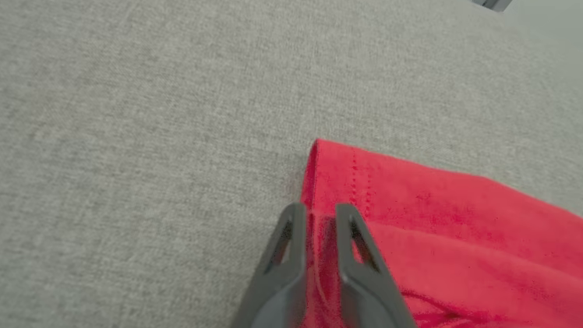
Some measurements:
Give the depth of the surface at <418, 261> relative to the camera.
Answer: The depth is 111mm.
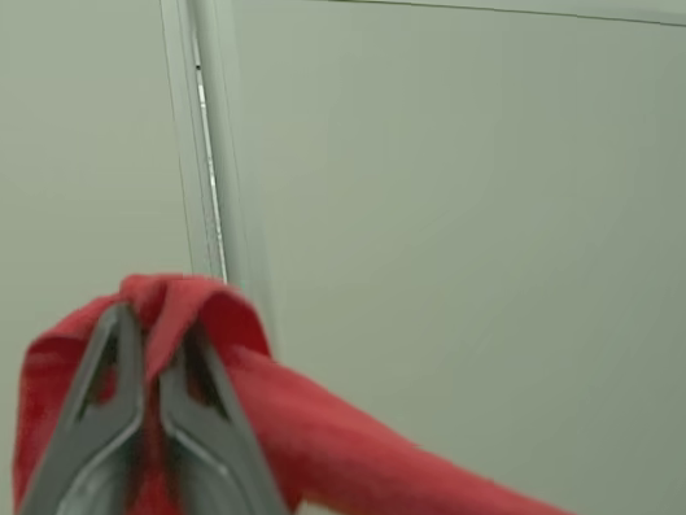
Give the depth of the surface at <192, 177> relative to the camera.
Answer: The depth is 558mm.
